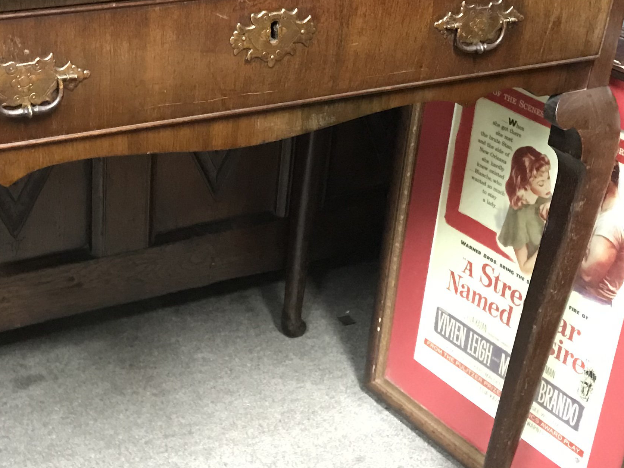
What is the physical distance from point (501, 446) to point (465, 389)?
0.59 feet

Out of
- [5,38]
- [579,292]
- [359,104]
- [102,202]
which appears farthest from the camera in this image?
[102,202]

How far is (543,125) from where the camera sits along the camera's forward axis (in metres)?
1.35

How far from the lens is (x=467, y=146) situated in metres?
1.44

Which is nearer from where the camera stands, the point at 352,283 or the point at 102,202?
the point at 102,202

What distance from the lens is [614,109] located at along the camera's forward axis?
1.14 meters

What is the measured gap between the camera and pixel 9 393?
1.57 m

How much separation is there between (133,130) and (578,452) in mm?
741

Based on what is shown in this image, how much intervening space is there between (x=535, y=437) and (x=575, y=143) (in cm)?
43

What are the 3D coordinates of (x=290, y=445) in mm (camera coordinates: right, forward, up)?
(-29, 1547, -267)

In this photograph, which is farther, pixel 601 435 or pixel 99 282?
pixel 99 282

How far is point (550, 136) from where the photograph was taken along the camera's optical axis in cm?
118

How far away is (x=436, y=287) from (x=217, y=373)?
0.34 meters

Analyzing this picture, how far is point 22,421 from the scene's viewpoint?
1.53 m

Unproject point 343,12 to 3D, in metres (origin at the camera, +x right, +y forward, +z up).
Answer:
(0.02, 0.93, 0.17)

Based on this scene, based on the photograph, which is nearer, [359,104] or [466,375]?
[359,104]

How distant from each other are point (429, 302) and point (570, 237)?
375 millimetres

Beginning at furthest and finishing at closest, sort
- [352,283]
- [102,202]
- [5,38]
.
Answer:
[352,283], [102,202], [5,38]

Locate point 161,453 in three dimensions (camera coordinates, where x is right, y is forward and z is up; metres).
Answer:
(-0.19, 1.50, -0.27)

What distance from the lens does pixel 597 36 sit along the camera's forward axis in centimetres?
110

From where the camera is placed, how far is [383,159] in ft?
5.98

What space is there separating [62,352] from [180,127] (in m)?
0.84

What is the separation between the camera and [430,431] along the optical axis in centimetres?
158
